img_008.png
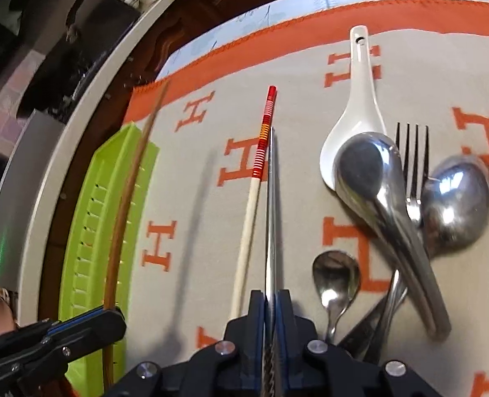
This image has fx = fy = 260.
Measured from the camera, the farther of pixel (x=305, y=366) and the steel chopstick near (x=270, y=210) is the steel chopstick near (x=270, y=210).
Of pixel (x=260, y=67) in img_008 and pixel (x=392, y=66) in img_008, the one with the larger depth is pixel (x=260, y=67) in img_008.
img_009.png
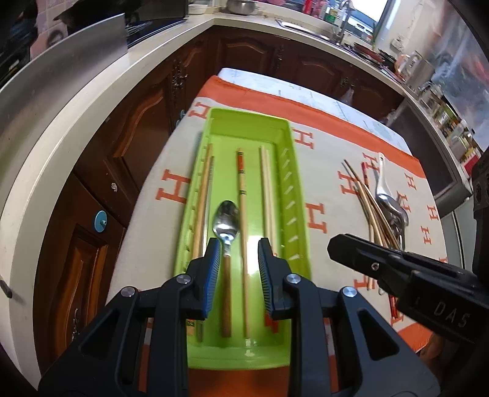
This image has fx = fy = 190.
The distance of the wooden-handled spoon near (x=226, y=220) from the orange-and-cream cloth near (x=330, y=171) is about 195 millimeters.
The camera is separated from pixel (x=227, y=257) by 186 millimeters.
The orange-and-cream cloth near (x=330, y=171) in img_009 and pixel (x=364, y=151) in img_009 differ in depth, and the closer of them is the orange-and-cream cloth near (x=330, y=171) in img_009.
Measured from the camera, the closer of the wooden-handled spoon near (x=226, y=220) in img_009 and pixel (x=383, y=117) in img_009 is the wooden-handled spoon near (x=226, y=220) in img_009.
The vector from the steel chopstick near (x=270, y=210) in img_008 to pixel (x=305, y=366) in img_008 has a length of 99 millimeters.
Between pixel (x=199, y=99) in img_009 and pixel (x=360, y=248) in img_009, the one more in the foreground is pixel (x=360, y=248) in img_009.
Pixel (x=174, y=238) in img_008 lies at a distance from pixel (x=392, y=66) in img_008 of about 224 millimeters.
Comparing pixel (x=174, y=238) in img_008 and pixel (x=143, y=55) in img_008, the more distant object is pixel (x=143, y=55) in img_008.
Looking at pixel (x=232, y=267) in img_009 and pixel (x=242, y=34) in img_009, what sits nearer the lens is pixel (x=232, y=267) in img_009.
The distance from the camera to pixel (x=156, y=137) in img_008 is 305 millimeters.
